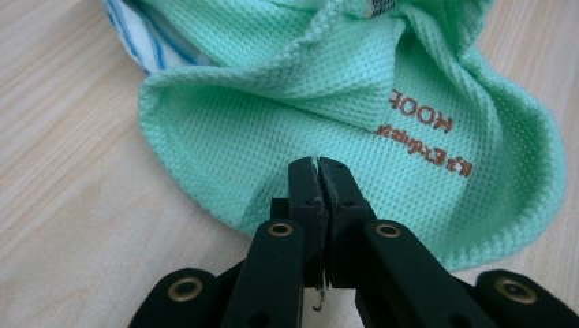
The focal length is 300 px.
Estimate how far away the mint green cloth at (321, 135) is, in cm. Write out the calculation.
True span: about 13.0 cm
Edges: (144, 135), (559, 135)
Span in pixels = 559 - 144 = 415 px
Distance from the camera = focal length * true span / span in pixels = 300 * 13.0 / 415 = 9.4 cm
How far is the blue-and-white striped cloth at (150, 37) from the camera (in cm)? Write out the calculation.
True span: about 1.6 cm
Edges: (133, 58), (163, 22)
Span in pixels = sqrt((163 - 133)^2 + (58 - 22)^2) = 47 px
Distance from the camera = focal length * true span / span in pixels = 300 * 1.6 / 47 = 10.2 cm
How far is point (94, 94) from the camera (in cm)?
12.3
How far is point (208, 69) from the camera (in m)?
0.084
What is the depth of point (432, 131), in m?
0.106
